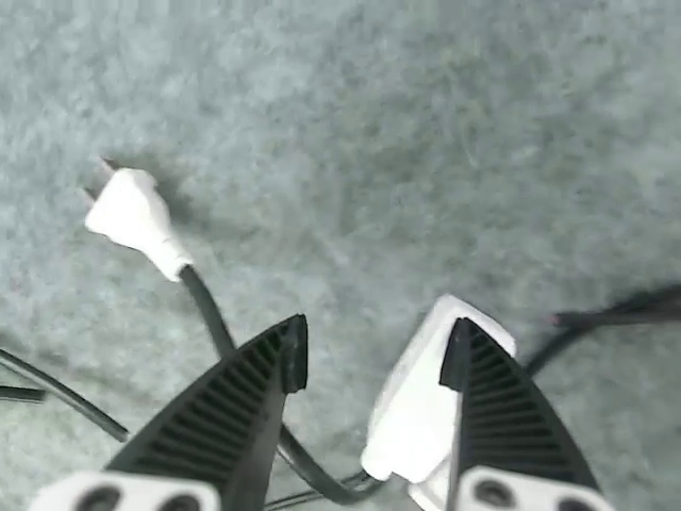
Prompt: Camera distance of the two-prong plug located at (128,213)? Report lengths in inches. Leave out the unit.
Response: 6.1

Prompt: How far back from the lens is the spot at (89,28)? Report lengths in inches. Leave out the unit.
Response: 6.4

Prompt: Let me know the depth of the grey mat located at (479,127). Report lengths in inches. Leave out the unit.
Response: 5.7

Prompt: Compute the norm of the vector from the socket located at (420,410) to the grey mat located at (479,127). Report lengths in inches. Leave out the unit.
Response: 3.3

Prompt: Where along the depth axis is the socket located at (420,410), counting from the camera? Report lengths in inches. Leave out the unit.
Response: 5.1

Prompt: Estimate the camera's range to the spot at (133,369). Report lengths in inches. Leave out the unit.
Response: 6.9

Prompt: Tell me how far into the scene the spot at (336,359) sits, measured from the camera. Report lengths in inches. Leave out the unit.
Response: 6.3

